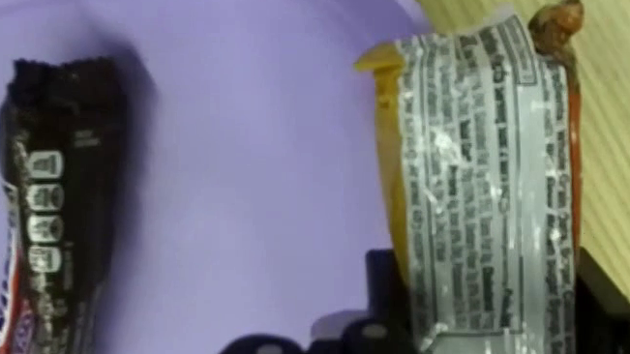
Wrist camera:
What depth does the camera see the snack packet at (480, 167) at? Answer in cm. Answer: 13.8 centimeters.
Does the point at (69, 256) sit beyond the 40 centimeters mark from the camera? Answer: Nope.
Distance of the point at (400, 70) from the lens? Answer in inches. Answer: 5.6 inches.
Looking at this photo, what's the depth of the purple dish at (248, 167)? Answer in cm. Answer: 21.3 centimeters.
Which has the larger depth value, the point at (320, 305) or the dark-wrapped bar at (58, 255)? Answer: The point at (320, 305).
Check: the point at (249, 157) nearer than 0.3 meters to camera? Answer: Yep.
